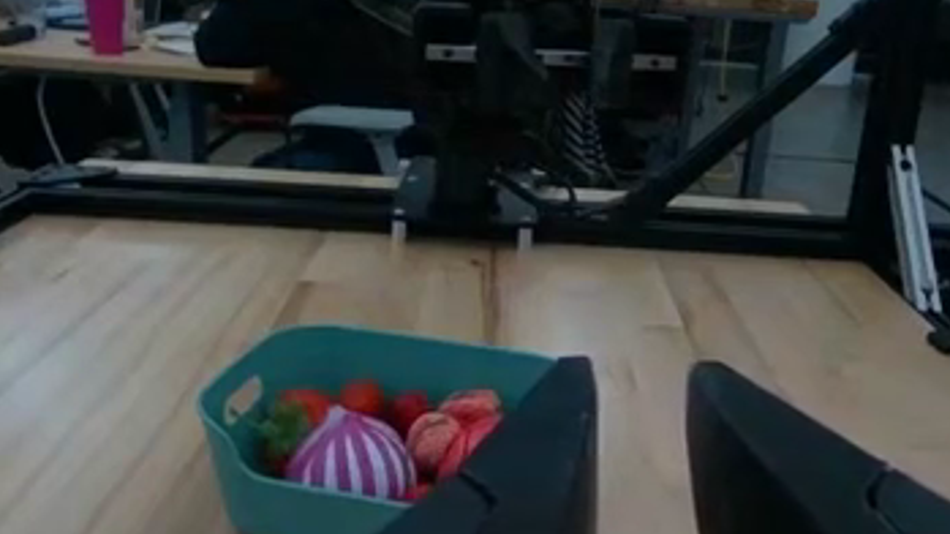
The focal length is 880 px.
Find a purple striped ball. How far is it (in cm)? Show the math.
Location: (349, 461)
Endpoints: (307, 442), (413, 468)
Span in pixels = sqrt((413 - 307)^2 + (468 - 442)^2) = 109 px
Actual span ≈ 4.6 cm
Distance = focal length * actual span / span in pixels = 880 * 4.6 / 109 = 37.1 cm
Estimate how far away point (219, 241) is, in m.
0.724
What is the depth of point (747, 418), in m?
0.088
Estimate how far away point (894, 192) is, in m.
0.766
